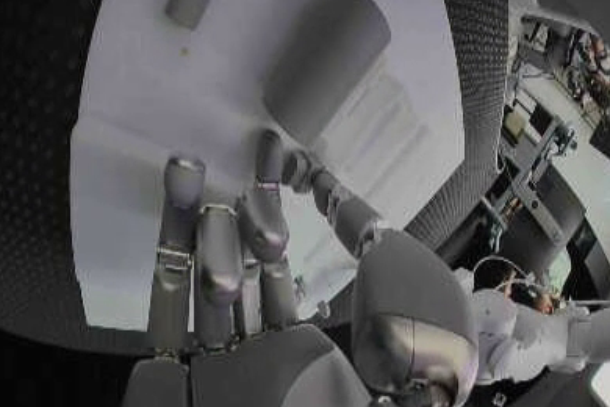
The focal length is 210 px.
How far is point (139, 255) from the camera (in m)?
0.137
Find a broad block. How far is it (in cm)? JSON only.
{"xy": [327, 58], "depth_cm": 7.5}
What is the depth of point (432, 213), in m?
0.368
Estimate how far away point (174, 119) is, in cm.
9.3
